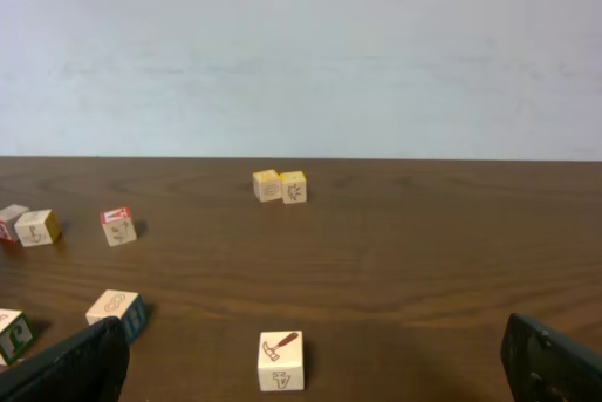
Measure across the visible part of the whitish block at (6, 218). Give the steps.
True span ≈ 3.8 cm
Endpoints: (0, 237), (11, 205)
Span in pixels = √((11 − 0)² + (237 − 205)²) = 34 px
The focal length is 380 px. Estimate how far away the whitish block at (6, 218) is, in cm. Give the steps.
Depth = focal length × true span ÷ span in pixels = 380 × 3.8 ÷ 34 = 42.5 cm
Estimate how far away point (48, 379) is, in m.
0.071
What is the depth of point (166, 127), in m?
0.601
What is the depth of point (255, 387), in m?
0.267
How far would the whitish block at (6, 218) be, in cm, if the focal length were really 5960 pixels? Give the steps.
Depth = focal length × true span ÷ span in pixels = 5960 × 3.8 ÷ 34 = 666.1 cm
